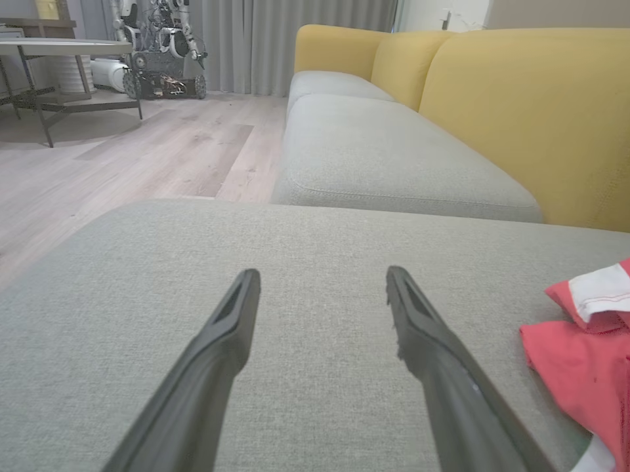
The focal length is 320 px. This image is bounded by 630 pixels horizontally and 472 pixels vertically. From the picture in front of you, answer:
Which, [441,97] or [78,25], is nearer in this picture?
[441,97]

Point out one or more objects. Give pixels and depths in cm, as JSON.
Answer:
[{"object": "yellow backrest", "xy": [557, 118], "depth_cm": 69.0}]

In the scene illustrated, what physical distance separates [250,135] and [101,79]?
6.422ft

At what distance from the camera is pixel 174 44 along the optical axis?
2.952 meters

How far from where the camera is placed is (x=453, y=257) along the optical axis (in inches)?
13.73

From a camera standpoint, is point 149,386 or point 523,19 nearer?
point 149,386

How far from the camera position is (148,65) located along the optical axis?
2.839 metres

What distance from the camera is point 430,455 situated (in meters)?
0.172

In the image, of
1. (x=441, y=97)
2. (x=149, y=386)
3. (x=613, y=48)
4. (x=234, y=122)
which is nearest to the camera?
(x=149, y=386)

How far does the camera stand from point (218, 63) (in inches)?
135.03

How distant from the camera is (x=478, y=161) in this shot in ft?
2.598

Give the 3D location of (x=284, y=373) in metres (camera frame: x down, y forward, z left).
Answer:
(0.094, 0.215, 0.021)

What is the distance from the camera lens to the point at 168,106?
8.725 ft

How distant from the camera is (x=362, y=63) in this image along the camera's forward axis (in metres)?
2.634

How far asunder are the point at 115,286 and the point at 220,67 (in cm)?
374.3

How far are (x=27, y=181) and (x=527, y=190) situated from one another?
5.800 feet

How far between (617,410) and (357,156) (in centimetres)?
60.6

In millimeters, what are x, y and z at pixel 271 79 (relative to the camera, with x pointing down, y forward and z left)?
(-1701, 3541, 469)
